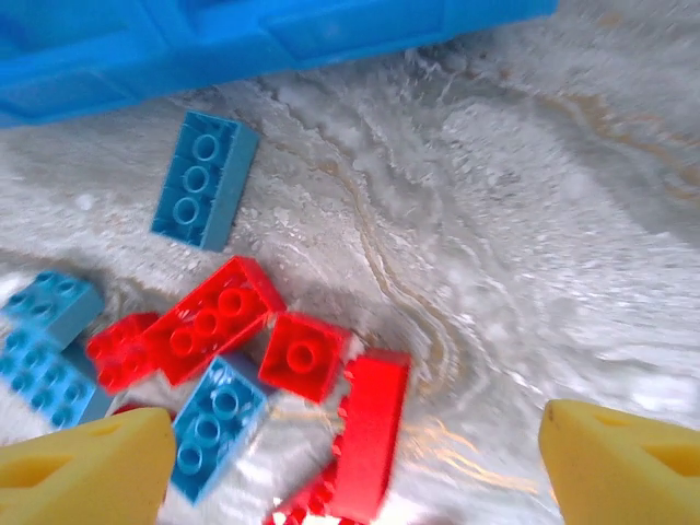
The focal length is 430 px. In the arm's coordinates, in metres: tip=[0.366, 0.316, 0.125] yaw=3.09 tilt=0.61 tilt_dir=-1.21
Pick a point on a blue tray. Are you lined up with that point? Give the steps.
Blue tray: at (77, 57)
Where the gripper would land, going straight down: (412, 369)
Gap right in the image ≈ -0.135 m
Gap up in the image ≈ 0.136 m
Image right, in the arm's axes = (cos(yaw), sin(yaw)) = (cos(3.09), sin(3.09)) = (-0.999, 0.052)
Image up, in the arm's axes = (-sin(yaw), cos(yaw)) = (-0.052, -0.999)
Move = gap right × image right + gap up × image up = -0.135 × (-0.999, 0.052) + 0.136 × (-0.052, -0.999) = (0.128, -0.143) m
Target = tip + move = (0.366, 0.316) + (0.128, -0.143) = (0.494, 0.173) m
Distance to move = √(0.128² + (-0.143)²) = 0.192 m
Lined up (within 0.02 m)? 0.192 ≥ 0.02, so no
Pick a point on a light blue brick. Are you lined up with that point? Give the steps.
Light blue brick: at (57, 306)
Where the gripper would land, going straight down: (412, 369)
Gap right in the image ≈ -0.179 m
Gap up in the image ≈ 0.029 m
Image right, in the arm's axes = (cos(yaw), sin(yaw)) = (cos(3.09), sin(3.09)) = (-0.999, 0.052)
Image up, in the arm's axes = (-sin(yaw), cos(yaw)) = (-0.052, -0.999)
Move = gap right × image right + gap up × image up = -0.179 × (-0.999, 0.052) + 0.029 × (-0.052, -0.999) = (0.177, -0.038) m
Target = tip + move = (0.366, 0.316) + (0.177, -0.038) = (0.543, 0.278) m
Distance to move = √(0.177² + (-0.038)²) = 0.181 m
Lined up (within 0.02 m)? 0.181 ≥ 0.02, so no
